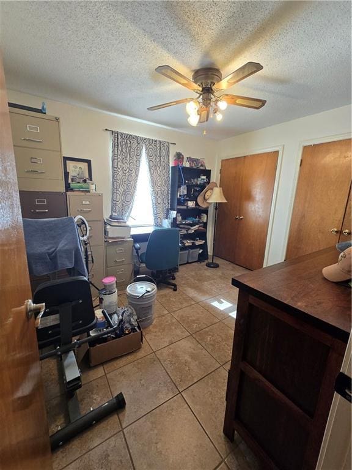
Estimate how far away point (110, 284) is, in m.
2.035
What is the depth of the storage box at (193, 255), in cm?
386.7
